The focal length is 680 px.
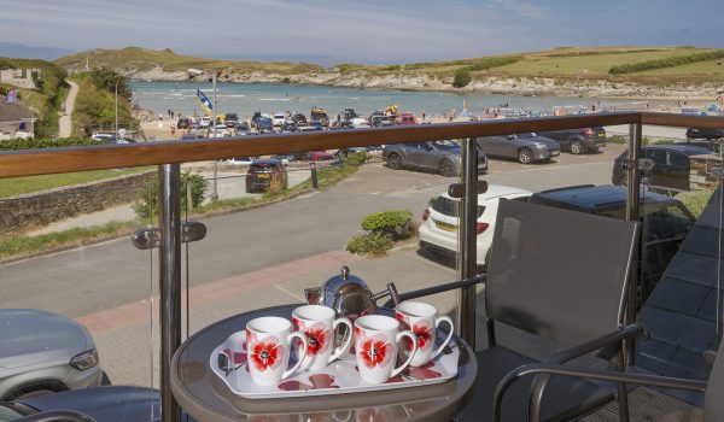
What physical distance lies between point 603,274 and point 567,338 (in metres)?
0.22

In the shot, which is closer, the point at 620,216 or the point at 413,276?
the point at 413,276

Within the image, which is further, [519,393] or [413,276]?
[413,276]

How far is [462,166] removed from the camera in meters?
2.45

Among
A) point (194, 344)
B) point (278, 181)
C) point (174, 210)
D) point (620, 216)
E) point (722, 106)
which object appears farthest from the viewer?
point (722, 106)

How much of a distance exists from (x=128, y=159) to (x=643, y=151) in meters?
2.33

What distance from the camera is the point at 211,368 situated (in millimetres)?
1274

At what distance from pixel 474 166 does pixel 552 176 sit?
0.56 meters

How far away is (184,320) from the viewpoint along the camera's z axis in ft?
5.86

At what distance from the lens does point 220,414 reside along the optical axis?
1.12 metres

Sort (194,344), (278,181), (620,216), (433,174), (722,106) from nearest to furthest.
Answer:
1. (194,344)
2. (278,181)
3. (433,174)
4. (620,216)
5. (722,106)

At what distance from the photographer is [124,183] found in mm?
1665

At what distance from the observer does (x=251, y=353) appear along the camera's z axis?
1.18 meters

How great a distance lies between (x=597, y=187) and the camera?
2973 mm

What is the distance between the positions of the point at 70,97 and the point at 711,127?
6882 cm

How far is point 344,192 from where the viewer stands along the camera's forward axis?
2240 mm

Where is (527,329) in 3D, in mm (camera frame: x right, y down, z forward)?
(522, 374, 2127)

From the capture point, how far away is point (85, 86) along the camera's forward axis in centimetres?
6325

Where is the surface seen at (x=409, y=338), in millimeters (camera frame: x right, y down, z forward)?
(90, 240, 1274)

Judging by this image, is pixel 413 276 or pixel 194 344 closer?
pixel 194 344

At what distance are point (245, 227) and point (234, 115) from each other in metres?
55.7

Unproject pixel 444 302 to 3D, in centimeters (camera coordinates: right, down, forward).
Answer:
(29, 32, 235)

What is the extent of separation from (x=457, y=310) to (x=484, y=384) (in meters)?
0.55
